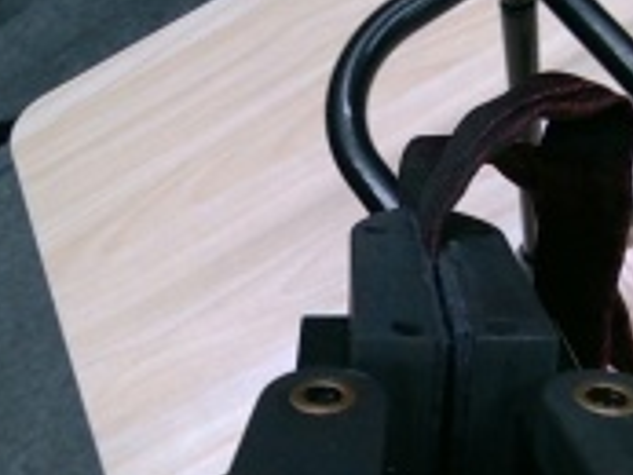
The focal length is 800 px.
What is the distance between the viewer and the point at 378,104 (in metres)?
0.38

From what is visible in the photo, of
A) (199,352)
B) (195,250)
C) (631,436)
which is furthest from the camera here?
(195,250)

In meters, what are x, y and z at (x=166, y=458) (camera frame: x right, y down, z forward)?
(-0.063, 0.094, 0.335)

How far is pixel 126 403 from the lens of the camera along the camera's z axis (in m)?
0.35

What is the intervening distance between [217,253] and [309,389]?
0.30m

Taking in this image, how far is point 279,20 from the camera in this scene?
421mm

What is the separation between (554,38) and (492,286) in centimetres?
30.4

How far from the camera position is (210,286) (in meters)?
0.36

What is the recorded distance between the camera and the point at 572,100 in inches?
3.91

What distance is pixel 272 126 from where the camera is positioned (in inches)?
15.47

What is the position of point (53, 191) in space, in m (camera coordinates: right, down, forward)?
(-0.134, -0.023, 0.419)

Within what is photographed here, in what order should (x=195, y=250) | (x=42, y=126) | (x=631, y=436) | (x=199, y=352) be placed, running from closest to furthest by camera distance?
(x=631, y=436) → (x=199, y=352) → (x=195, y=250) → (x=42, y=126)

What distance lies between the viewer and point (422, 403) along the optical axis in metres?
0.08

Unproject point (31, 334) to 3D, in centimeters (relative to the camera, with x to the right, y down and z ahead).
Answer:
(-40.0, 13.8, 114.0)

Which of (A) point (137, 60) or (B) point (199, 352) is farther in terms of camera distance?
(A) point (137, 60)

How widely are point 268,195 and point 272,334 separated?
2.73 inches

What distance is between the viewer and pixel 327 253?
353 mm

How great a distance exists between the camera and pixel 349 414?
73 mm

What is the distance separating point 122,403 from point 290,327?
8.3 cm

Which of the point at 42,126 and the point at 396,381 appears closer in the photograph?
the point at 396,381

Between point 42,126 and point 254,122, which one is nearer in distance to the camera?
point 254,122

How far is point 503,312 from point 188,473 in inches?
10.56

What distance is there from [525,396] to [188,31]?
0.39 metres
